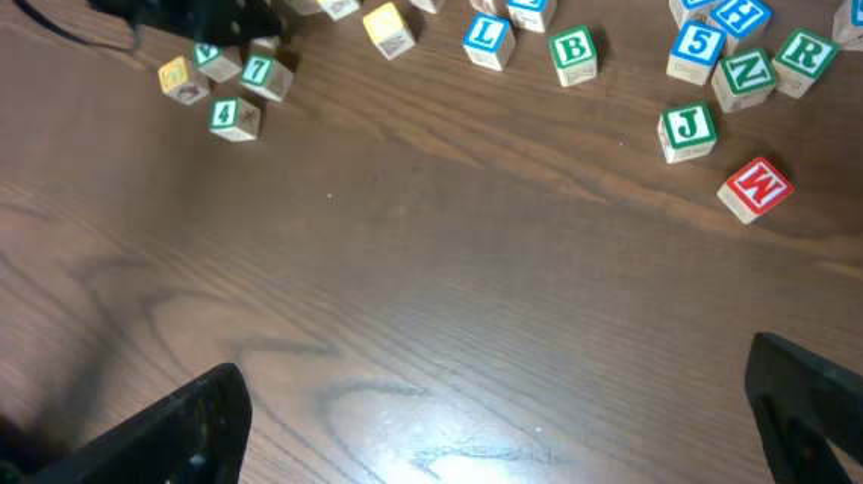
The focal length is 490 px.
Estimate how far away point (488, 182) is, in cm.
39.7
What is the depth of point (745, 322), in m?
0.33
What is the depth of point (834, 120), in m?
0.34
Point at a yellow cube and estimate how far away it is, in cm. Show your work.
Position in the image: (385, 24)
Endpoints: (375, 9), (400, 52)
Size in pixels = √((400 − 375)² + (52 − 9)²) = 50 px
Actual size ≈ 4.1 cm
Distance from the camera = focal length × actual size / size in pixels = 490 × 4.1 / 50 = 40.2 cm
